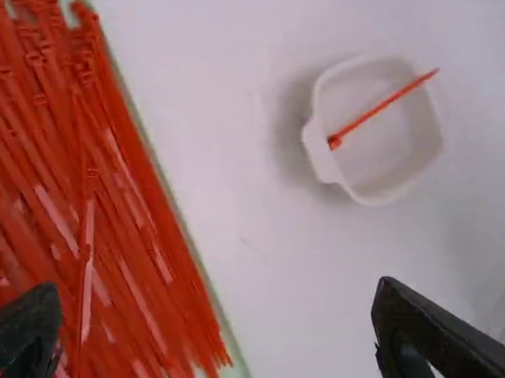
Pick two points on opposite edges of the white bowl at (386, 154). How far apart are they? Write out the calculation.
True size: about 15.4 cm
Edges: (358, 57), (385, 203)
Apparent size = sqrt((385 - 358)^2 + (203 - 57)^2) = 148 px
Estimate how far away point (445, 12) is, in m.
0.541
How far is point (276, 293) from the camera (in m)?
0.328
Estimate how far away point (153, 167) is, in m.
0.287
